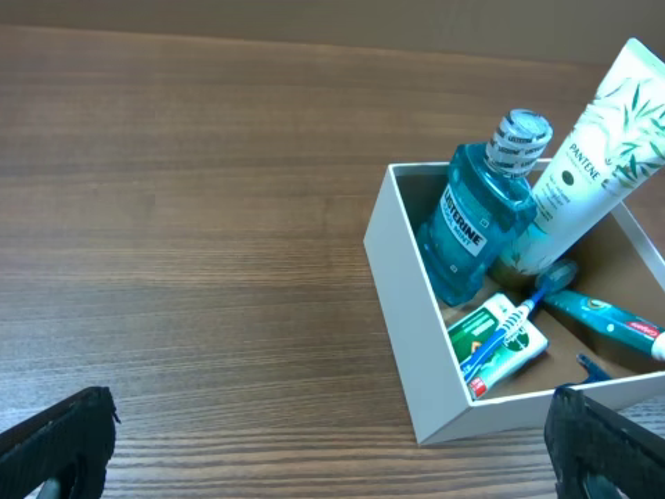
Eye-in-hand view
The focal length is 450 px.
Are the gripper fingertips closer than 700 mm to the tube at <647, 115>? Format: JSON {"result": true}
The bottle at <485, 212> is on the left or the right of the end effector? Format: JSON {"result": "right"}
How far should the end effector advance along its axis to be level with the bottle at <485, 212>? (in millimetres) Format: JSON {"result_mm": 216}
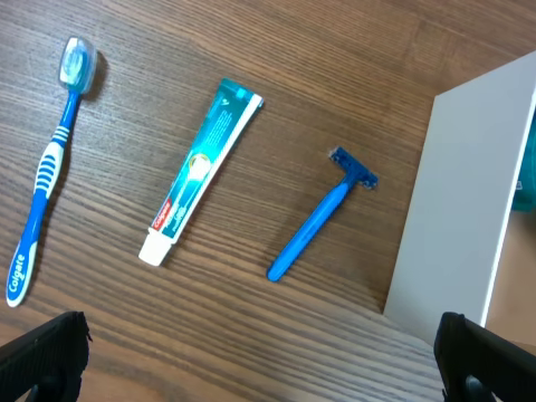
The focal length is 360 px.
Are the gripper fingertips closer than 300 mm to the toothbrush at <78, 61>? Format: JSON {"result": true}
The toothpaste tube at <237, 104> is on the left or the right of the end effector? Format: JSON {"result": "left"}
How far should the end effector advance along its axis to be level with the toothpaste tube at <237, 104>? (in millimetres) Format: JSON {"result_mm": 197}
